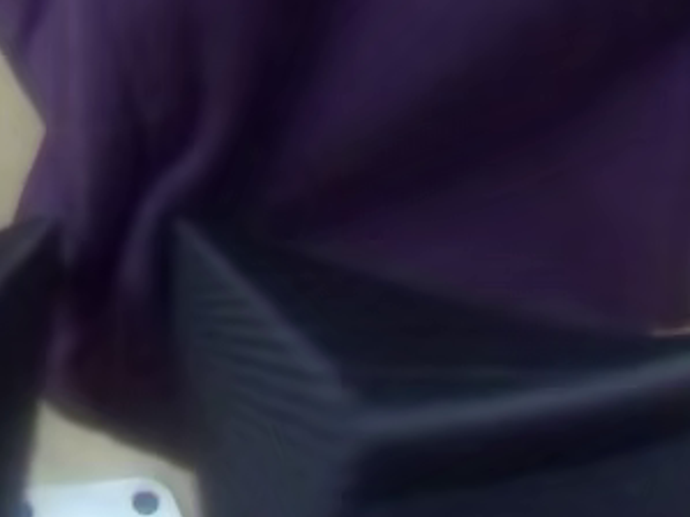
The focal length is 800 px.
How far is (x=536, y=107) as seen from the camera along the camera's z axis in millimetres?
149

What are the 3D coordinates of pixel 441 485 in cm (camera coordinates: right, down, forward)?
(0.6, 1.3, 4.5)

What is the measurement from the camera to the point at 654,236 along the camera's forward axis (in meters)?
0.17

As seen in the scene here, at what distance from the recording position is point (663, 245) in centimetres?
17.0

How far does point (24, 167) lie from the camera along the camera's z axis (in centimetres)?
18.3

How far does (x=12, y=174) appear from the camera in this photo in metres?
0.18

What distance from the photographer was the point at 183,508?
8.73 inches

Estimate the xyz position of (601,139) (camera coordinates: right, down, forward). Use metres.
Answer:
(0.054, -0.021, 0.160)

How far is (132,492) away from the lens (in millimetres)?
220

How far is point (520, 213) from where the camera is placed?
158mm

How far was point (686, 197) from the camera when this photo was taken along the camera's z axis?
16.7 cm

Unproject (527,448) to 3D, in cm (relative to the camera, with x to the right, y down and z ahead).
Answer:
(1.1, 1.2, 4.6)
